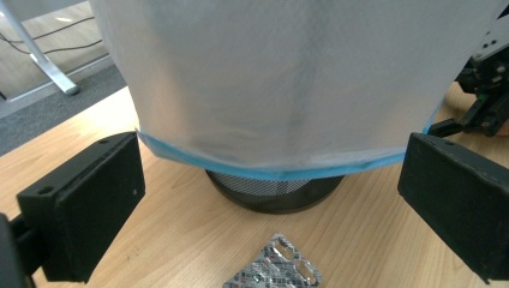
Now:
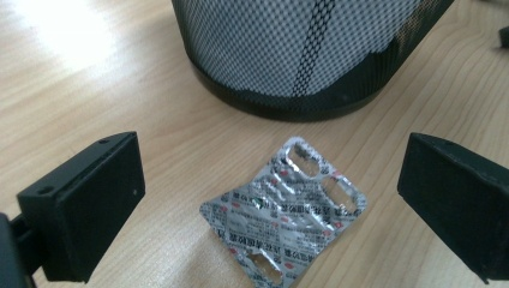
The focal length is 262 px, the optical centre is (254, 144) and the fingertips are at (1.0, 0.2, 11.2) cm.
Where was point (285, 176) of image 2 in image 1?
[273, 259]
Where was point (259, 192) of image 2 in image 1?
[258, 269]
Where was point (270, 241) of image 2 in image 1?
out of view
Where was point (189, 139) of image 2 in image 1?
[210, 232]
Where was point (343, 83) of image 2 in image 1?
[314, 181]
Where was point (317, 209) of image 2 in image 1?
[294, 281]
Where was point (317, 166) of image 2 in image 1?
[292, 253]
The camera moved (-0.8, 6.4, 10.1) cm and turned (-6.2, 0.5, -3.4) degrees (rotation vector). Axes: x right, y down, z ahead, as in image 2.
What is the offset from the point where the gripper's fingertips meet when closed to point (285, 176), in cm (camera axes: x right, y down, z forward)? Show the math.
Same point in image 1: (273, 259)
Lens distortion: small
With the camera's turn undone = (273, 259) rotated by (6.2, -0.5, 3.4) degrees = (264, 227)
Disparity in y = 227 - 176 = 51 px
Pixels from centre = 227 - 144 = 83 px
Depth = (focal length × move down - pixels from centre × move ahead) / disparity = (262 × 6.4 - 83 × 10.1) / 51 = (1676.8 - 838.3) / 51 = 838.5 / 51 = 16.4 cm
Right of the camera = (x - centre x) × depth / focal length = (285 - 254) × 16.4 / 262 = 1.9 cm
Down from the camera = (y - centre y) × depth / focal length = (176 - 144) × 16.4 / 262 = 2.0 cm
Offset = (right, down, depth) - fingertips = (1.9, 2.0, 16.4) - (1.0, 0.2, 11.2) = (0.9, 1.8, 5.2) cm
Between the fingers? no
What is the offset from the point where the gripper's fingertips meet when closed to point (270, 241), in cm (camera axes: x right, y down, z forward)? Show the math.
Same point in image 1: out of view, so can't triangulate
Depth ≈ 13.5 cm
Right of the camera = (x - centre x) × depth / focal length = (270 - 254) × 13.5 / 262 = 0.8 cm
Down from the camera = (y - centre y) × depth / focal length = (241 - 144) × 13.5 / 262 = 5.0 cm
Offset = (right, down, depth) - fingertips = (0.8, 5.0, 13.5) - (1.0, 0.2, 11.2) = (-0.2, 4.8, 2.3) cm
Between the fingers? no
